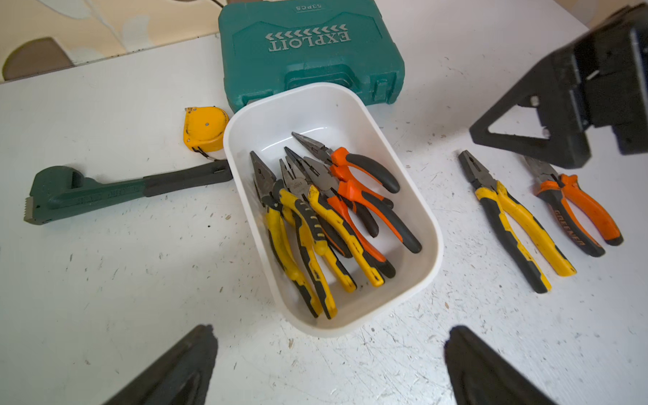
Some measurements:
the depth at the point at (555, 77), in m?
0.14 m.
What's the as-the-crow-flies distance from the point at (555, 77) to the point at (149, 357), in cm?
39 cm.
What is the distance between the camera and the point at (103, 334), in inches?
10 in.
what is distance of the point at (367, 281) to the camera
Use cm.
27 cm.
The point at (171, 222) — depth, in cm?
29 cm.
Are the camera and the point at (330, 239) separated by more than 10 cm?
Yep.
